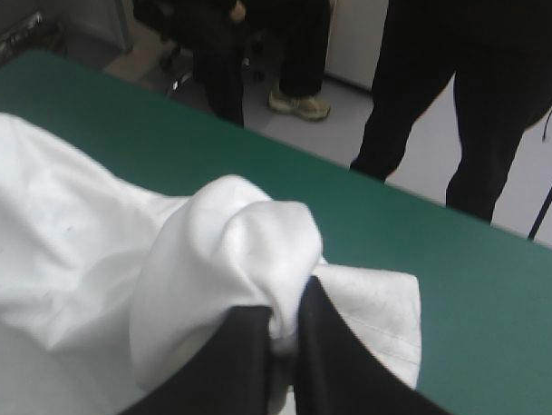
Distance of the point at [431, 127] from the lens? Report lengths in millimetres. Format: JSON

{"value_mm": 1744}

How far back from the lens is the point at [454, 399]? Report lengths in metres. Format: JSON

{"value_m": 0.521}

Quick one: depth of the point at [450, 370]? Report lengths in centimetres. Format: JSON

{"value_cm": 53.9}

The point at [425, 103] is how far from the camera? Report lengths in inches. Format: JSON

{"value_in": 45.0}

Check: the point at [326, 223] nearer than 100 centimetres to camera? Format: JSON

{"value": true}

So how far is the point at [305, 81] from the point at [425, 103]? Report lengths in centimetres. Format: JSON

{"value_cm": 59.4}

